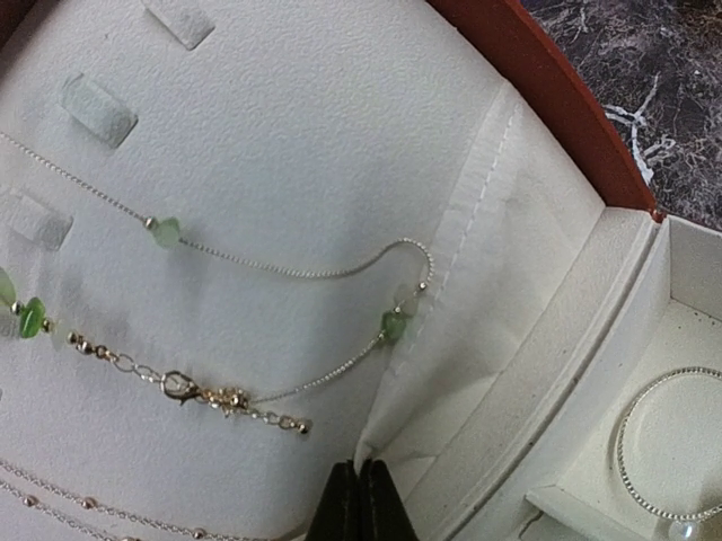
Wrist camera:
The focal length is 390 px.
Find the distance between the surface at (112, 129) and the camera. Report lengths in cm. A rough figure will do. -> The camera is 6 cm from the surface at (112, 129).
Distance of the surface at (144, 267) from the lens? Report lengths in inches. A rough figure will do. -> Estimated at 3 in.
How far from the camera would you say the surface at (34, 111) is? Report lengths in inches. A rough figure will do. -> It's 2 in away.
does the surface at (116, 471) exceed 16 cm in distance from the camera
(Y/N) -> N
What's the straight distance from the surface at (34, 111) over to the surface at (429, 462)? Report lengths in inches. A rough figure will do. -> Looks like 5 in.
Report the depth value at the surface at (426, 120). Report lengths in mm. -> Roughly 85 mm from the viewpoint.
